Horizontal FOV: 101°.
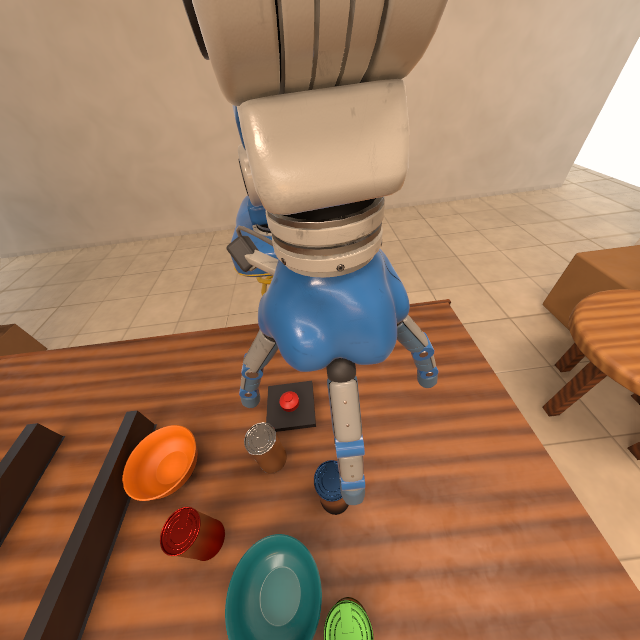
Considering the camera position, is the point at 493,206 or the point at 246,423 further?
the point at 493,206

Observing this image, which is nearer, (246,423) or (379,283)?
(379,283)

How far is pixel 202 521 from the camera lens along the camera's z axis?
15.95 inches

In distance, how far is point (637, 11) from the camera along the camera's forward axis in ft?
7.249

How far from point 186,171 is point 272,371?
290.3 cm

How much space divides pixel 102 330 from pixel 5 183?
2.118m

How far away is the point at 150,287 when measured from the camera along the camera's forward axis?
2.469m

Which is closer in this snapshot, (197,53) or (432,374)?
(432,374)

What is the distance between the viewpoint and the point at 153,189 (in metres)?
2.820

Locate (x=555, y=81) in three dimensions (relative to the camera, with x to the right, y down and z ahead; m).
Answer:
(2.207, -2.236, 2.485)

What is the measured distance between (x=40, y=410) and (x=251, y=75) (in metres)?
0.980

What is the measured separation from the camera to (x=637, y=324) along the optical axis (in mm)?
1061

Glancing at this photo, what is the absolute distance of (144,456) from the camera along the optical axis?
0.551 m

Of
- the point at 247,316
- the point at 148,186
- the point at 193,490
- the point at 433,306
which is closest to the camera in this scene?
the point at 193,490

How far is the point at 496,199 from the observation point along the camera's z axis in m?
3.116

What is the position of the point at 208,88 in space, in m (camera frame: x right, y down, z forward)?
(-0.970, -2.013, 2.305)

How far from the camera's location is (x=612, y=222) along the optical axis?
2541 millimetres

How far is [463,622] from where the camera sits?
375 millimetres

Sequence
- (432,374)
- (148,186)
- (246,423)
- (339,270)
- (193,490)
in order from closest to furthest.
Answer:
(339,270) < (432,374) < (193,490) < (246,423) < (148,186)

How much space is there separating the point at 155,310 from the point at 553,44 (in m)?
4.121

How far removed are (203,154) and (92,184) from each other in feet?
3.996

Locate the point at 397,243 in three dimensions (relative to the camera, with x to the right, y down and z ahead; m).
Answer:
(0.767, -0.757, 2.624)

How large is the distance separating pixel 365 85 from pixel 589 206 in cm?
407.3
